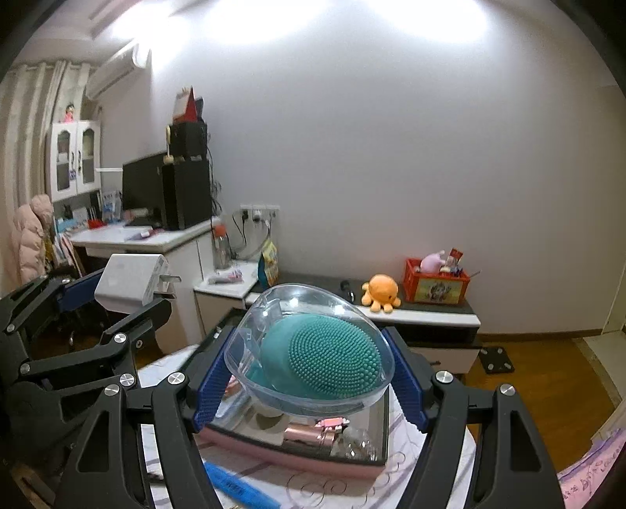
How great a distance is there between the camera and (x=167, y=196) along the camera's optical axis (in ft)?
3.391

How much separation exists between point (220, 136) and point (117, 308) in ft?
4.593

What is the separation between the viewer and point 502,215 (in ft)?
3.368

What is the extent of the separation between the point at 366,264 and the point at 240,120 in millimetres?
1096

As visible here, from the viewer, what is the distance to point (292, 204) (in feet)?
4.183

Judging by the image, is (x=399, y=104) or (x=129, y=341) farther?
(x=399, y=104)

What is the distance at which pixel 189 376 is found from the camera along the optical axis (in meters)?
0.073

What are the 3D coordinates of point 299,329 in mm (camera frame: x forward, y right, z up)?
(96, -4, -25)

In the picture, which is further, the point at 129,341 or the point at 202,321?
the point at 202,321

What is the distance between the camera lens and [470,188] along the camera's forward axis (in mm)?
1031

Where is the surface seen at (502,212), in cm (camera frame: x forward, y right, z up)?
(102.2, 111.5, 32.4)

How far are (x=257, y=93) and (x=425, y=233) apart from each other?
1.207 metres

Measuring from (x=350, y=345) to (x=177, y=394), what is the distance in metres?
0.068

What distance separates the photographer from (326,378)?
8.3 centimetres

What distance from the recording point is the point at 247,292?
3.869 feet

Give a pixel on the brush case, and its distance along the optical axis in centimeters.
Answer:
(313, 352), 8.8 centimeters

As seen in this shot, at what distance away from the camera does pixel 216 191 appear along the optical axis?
1.333 metres

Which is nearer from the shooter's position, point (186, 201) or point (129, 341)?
point (129, 341)
